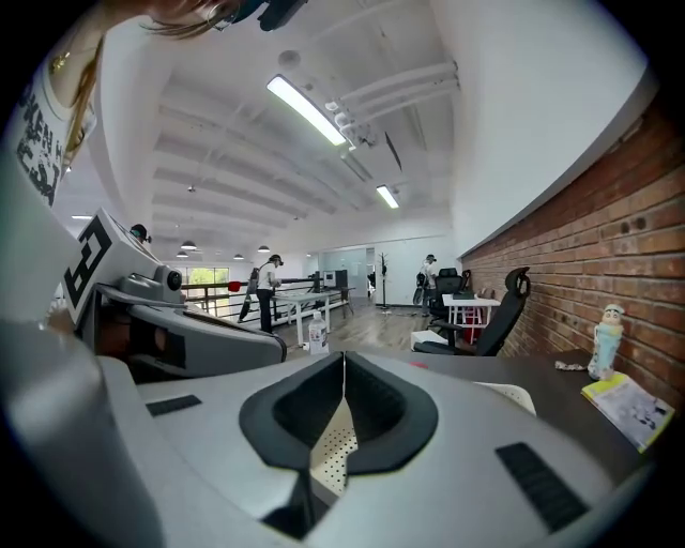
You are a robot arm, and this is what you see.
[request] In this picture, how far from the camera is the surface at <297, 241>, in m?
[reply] 6.64
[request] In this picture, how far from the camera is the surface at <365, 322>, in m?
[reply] 3.61
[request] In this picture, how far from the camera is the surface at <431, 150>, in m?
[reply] 2.21
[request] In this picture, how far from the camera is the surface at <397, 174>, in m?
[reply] 2.51
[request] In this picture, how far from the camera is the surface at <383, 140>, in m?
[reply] 1.77
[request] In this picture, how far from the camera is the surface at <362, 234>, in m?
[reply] 5.50
